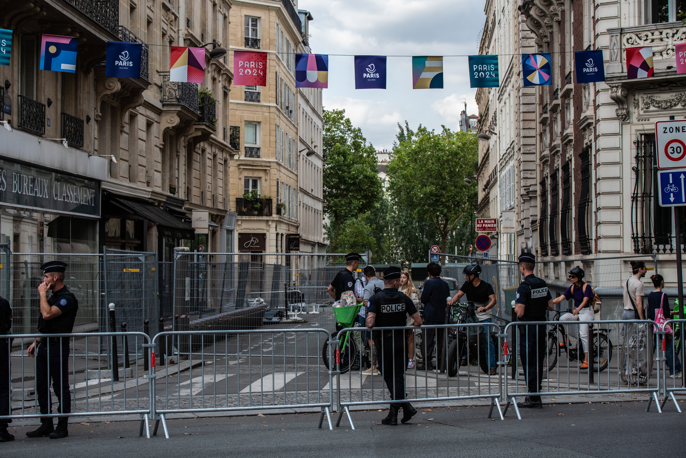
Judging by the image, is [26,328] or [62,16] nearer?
[26,328]

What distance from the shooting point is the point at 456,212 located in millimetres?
76062

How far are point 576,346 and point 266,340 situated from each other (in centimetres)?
450

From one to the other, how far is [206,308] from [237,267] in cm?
94

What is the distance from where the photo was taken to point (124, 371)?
890 centimetres

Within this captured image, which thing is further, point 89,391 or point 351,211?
point 351,211

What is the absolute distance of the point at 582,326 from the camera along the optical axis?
39.5ft

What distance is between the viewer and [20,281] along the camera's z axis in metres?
13.4

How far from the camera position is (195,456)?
23.4 ft

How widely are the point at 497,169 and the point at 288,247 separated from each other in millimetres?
14174

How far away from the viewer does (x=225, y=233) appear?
38625mm

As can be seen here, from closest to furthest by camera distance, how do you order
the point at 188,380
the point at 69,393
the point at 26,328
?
the point at 69,393 → the point at 188,380 → the point at 26,328

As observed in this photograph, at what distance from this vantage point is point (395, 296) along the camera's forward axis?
889cm

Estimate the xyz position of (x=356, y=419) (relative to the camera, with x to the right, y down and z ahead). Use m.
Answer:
(0.16, 2.17, 9.05)

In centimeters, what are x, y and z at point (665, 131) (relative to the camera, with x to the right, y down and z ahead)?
(423, -128, 1041)

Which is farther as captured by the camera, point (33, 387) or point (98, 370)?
point (33, 387)

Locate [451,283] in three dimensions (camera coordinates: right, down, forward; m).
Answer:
(2.84, 1.42, 20.80)

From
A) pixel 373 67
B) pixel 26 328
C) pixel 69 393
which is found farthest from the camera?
pixel 373 67

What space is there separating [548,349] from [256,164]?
38342mm

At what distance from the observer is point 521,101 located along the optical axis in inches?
1267

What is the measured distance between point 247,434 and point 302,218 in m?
54.0

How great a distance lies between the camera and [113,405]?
30.0ft

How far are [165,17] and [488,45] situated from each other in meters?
30.9
